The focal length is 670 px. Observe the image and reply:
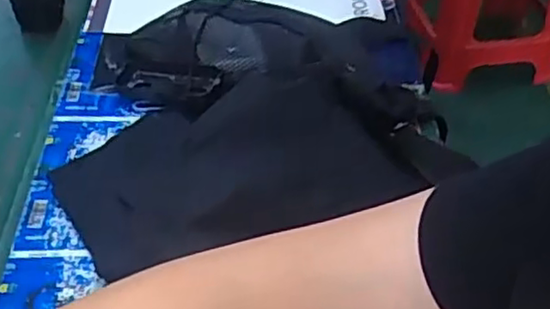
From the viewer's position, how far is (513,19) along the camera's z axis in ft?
6.430

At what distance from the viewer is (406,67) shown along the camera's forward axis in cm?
71.5

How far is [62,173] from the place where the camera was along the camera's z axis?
0.613 m

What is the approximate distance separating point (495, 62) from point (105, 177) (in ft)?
4.484

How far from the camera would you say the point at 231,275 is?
1.056 feet

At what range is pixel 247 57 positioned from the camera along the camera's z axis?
68.1 centimetres

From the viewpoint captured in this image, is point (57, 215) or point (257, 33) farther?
point (257, 33)

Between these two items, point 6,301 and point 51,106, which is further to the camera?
point 51,106

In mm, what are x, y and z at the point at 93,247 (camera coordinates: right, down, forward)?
(-151, 77, 543)

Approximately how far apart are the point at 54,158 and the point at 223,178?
20.3 centimetres

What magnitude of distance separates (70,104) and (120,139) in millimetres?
99

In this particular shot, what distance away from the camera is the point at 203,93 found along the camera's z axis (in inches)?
26.37

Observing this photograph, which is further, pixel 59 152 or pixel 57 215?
pixel 59 152

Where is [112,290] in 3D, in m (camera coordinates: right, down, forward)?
(-0.082, 0.069, 0.331)

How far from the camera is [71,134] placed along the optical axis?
65.5cm

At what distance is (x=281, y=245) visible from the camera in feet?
1.113

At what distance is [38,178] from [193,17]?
0.783 feet

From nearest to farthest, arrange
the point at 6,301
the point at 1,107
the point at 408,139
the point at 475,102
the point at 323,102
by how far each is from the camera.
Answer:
the point at 6,301, the point at 323,102, the point at 408,139, the point at 1,107, the point at 475,102

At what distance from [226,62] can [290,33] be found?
0.071 meters

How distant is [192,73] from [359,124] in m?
0.203

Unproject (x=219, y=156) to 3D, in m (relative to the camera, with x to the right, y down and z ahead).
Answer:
(-0.046, 0.002, 0.549)

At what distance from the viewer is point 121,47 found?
29.40 inches

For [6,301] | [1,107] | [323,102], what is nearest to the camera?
[6,301]
